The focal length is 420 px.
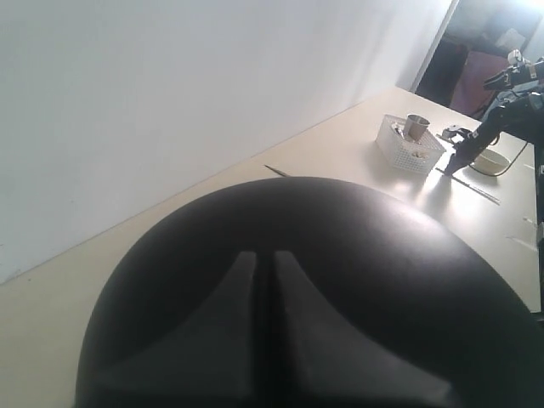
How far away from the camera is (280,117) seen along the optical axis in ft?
3.28

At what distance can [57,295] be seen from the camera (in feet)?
1.86

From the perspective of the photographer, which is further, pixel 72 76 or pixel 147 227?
pixel 147 227

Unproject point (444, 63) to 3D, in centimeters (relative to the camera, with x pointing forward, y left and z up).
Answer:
(268.1, -111.1, 77.5)

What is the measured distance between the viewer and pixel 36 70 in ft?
1.44

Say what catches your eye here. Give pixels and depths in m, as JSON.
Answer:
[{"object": "pale bowl", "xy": [495, 161], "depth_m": 1.283}, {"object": "white basket", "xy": [410, 145], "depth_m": 1.125}]

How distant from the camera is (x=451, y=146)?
4.579ft

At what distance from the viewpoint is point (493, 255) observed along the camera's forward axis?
0.88m

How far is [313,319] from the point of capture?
8.0cm

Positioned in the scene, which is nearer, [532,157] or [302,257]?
[302,257]

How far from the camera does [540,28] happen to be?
2287mm

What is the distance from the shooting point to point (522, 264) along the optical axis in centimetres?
87.5

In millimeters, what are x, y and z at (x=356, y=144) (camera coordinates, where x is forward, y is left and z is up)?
(1240, -256, 122)

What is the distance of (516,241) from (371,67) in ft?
2.35

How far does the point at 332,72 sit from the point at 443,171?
1.399 ft

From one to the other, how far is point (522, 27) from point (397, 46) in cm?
138.1

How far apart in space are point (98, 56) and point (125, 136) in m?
0.13

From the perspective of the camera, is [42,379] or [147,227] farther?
[147,227]
